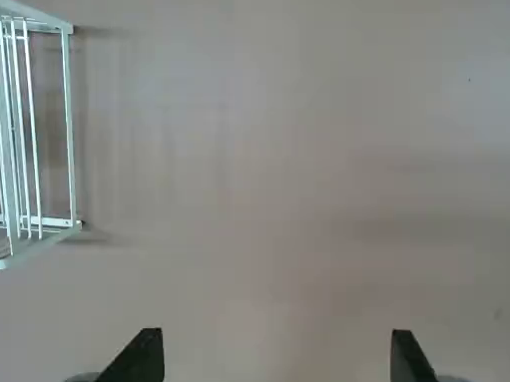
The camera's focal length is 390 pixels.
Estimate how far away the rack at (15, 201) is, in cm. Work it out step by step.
Real size ~ 31.6 cm
Edges: (30, 7), (30, 254)
Apparent size = 254 - 7 = 247 px
Distance = focal length * real size / apparent size = 390 * 31.6 / 247 = 49.9 cm
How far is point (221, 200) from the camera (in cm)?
62.6
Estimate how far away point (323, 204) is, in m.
0.626
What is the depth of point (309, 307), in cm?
66.6
